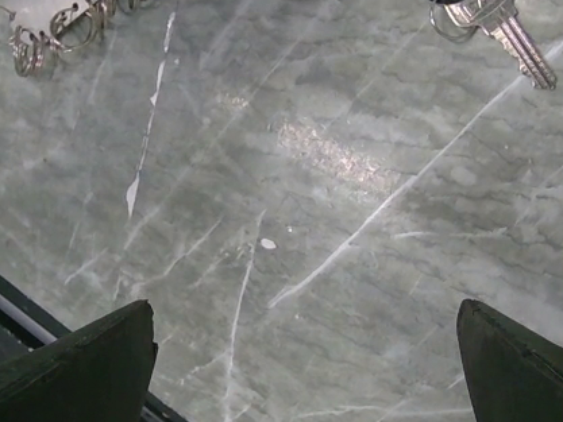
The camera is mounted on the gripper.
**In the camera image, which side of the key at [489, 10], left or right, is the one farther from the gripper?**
right

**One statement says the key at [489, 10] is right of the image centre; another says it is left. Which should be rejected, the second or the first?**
the second

